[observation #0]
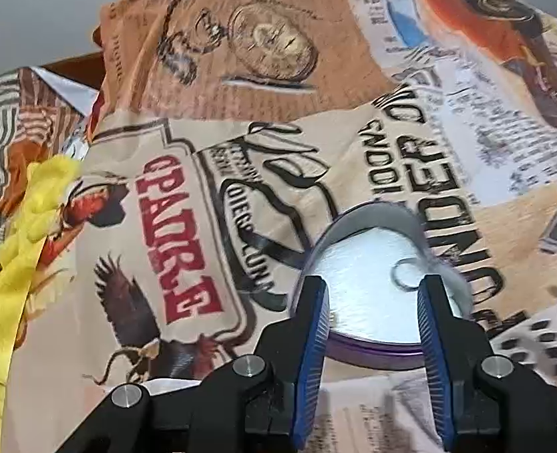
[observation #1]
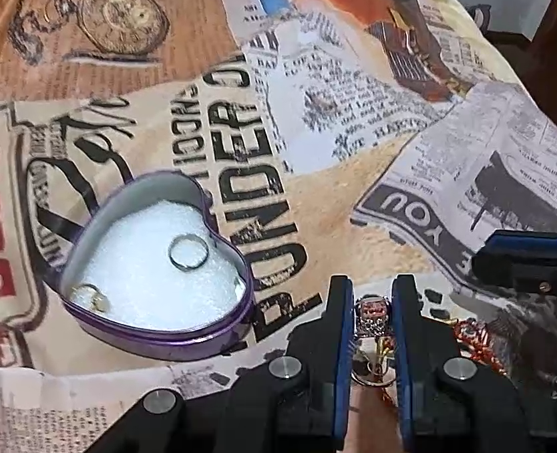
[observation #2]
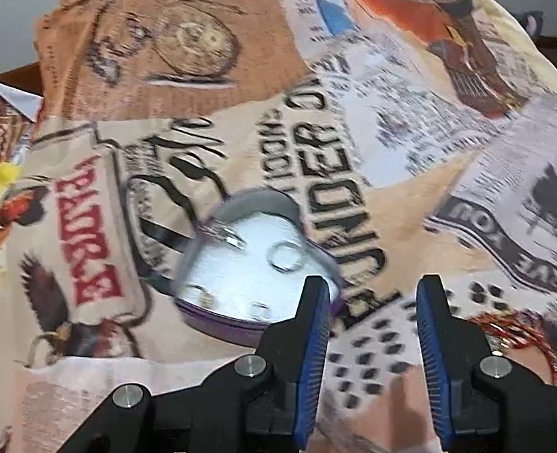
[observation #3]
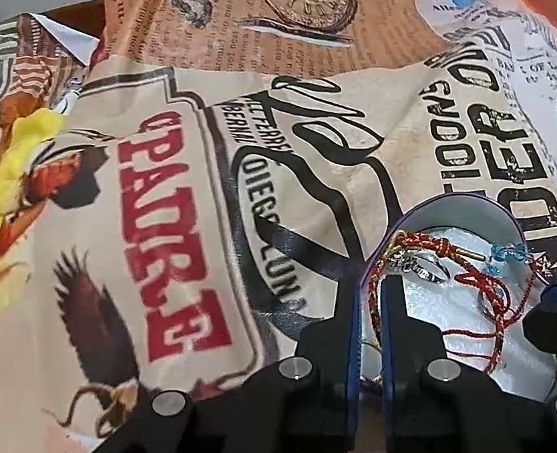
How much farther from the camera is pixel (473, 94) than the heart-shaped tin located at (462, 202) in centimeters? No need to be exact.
7 cm.
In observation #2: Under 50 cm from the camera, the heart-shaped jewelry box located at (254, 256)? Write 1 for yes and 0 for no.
1
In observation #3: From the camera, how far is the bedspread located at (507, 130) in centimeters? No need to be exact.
Looks like 23 cm.
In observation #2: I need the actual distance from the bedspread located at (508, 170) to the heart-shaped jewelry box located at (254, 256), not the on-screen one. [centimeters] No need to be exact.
Roughly 20 cm in a straight line.
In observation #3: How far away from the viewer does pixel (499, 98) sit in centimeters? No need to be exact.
Maybe 25 cm.
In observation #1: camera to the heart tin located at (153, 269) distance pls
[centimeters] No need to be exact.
21 cm from the camera.
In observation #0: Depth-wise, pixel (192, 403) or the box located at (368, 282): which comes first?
Pixel (192, 403) is closer to the camera.
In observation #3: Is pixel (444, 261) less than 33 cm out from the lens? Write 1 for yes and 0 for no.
1
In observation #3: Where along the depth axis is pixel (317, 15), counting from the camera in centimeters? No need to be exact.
40 cm, roughly.
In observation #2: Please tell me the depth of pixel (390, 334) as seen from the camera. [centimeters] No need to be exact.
Roughly 21 cm.
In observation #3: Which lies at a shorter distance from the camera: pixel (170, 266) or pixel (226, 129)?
That's pixel (170, 266).
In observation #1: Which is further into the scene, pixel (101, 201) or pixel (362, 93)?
Pixel (362, 93), I'd say.
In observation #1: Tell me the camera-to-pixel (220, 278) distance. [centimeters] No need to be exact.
I'd estimate 21 cm.
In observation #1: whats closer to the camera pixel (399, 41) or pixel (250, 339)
Pixel (250, 339) is in front.
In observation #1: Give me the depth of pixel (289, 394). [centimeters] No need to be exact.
Around 8 cm.
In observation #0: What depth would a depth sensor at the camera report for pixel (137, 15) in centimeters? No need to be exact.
46 cm or so.
